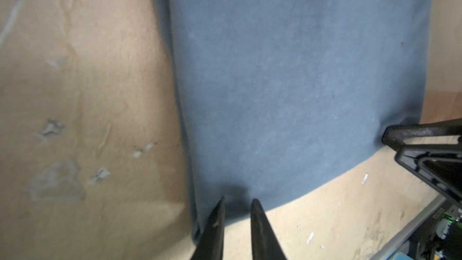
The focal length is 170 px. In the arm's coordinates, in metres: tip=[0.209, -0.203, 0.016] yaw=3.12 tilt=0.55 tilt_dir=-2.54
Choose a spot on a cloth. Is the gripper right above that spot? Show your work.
Cloth: pixel (297, 40)
Where the gripper would land: (232, 203)
Gap right in the image ≈ 0.031 m
Gap up in the image ≈ 0.083 m
Image right, in the arm's axes = (cos(yaw), sin(yaw)) = (cos(3.12), sin(3.12)) = (-1.000, 0.022)
Image up, in the arm's axes = (-sin(yaw), cos(yaw)) = (-0.022, -1.000)
Move = gap right · image right + gap up · image up = 0.031 · (-1.000, 0.022) + 0.083 · (-0.022, -1.000) = (-0.033, -0.082) m
Target = tip + move = (0.209, -0.203) + (-0.033, -0.082) = (0.176, -0.285) m
Length of the move = √((-0.033)² + (-0.082)²) = 0.088 m
Lined up (within 0.02 m)? 0.088 ≥ 0.02, so no
